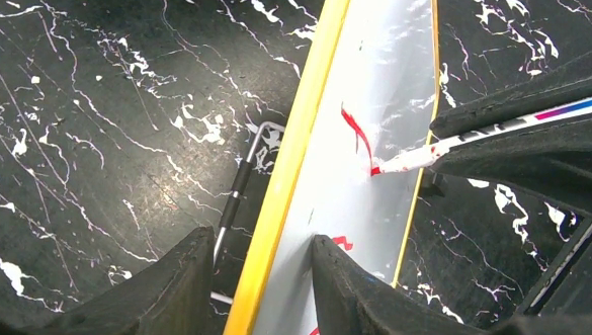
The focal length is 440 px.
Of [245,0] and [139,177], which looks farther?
[245,0]

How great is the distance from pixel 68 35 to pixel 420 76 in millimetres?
281

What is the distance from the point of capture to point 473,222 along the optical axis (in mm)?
416

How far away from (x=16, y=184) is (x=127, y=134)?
0.304 feet

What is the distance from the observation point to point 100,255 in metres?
0.332

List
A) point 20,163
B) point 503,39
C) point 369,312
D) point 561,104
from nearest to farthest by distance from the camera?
point 369,312, point 561,104, point 20,163, point 503,39

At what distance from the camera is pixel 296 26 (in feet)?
1.310

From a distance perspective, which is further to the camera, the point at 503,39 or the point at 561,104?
the point at 503,39

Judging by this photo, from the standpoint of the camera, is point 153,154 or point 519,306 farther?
point 519,306

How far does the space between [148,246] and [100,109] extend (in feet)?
0.386

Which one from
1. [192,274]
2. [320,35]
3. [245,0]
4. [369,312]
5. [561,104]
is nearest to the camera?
[369,312]

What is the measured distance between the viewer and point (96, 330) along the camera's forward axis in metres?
0.065

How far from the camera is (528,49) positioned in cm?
45.6

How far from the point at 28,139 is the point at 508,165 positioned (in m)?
0.334

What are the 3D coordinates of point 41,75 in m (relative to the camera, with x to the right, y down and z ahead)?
(-0.204, -0.074, 0.340)

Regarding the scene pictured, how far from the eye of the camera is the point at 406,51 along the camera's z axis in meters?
0.210

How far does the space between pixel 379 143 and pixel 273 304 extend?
0.103m

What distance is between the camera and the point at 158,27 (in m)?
0.369

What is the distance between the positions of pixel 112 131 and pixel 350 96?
0.844ft

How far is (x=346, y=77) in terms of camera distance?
143 millimetres

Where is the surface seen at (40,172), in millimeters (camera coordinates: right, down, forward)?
(-201, 4, 330)

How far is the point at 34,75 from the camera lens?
1.113 feet

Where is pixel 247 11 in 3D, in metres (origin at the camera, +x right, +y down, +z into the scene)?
(-0.044, -0.137, 0.390)
